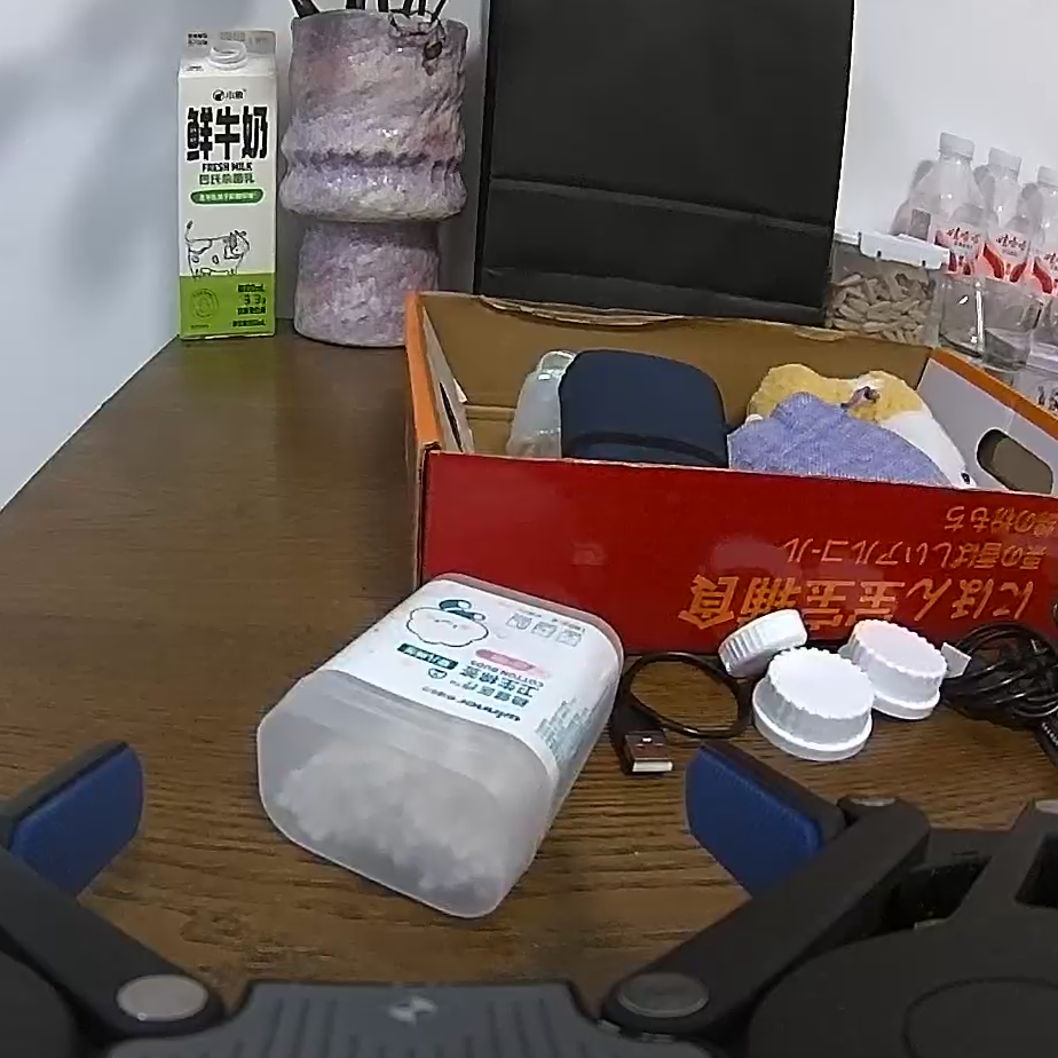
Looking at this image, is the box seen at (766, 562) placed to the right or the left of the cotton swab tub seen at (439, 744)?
Right.
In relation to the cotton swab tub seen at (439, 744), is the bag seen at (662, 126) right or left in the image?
Right.
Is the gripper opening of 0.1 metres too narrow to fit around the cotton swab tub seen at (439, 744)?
Nope.
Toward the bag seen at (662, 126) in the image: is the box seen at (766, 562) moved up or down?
Up.
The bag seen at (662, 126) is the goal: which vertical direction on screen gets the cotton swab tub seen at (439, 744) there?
Up.
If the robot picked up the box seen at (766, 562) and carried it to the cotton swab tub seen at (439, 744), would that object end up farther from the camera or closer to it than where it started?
Closer.
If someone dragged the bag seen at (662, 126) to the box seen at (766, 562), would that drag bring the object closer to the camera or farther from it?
Closer.
